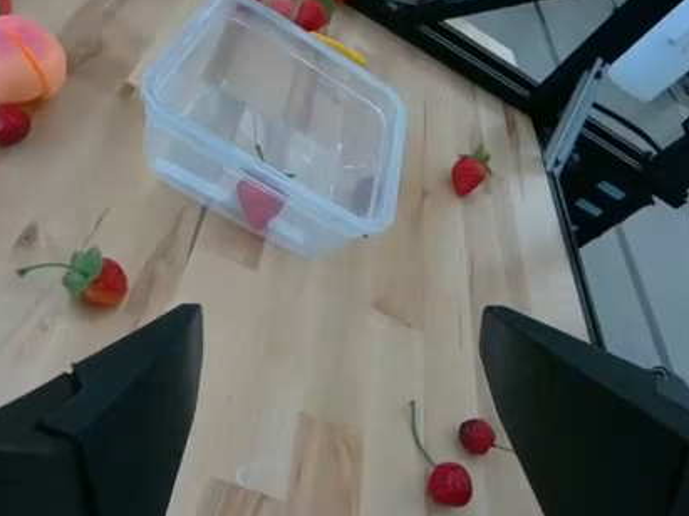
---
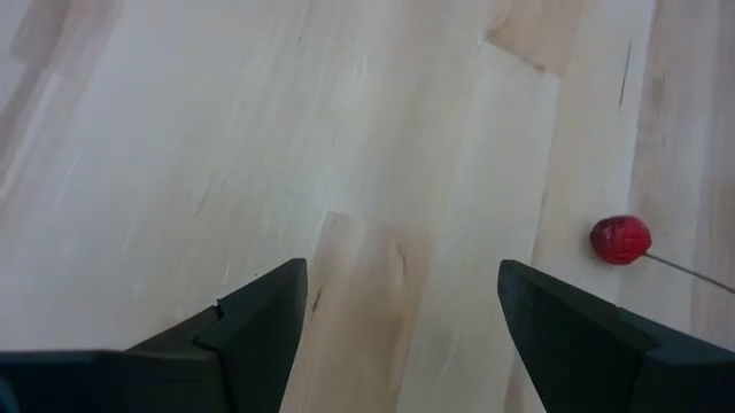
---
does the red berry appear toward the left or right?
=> right
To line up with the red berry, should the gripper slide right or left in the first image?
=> right
